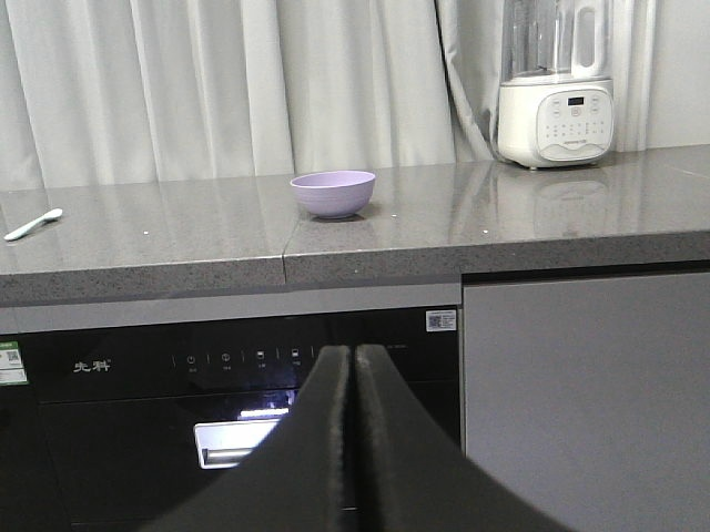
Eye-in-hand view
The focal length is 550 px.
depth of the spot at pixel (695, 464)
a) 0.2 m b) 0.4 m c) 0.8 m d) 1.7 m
c)
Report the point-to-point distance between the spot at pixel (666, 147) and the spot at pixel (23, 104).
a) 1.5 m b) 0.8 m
a)
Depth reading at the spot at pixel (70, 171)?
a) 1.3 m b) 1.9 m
a)
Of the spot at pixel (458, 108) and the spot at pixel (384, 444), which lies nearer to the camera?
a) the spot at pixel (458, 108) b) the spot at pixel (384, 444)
b)
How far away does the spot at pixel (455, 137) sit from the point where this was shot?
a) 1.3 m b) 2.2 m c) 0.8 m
a)
